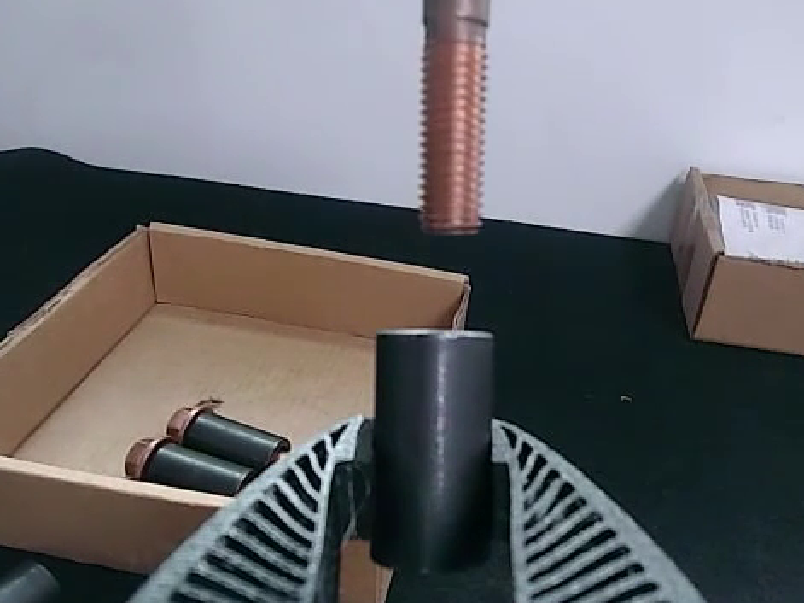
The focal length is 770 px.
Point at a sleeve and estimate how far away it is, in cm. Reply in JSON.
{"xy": [434, 371], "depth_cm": 12.0}
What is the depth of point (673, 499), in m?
0.31
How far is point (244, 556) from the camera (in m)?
0.10
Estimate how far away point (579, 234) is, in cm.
50.6
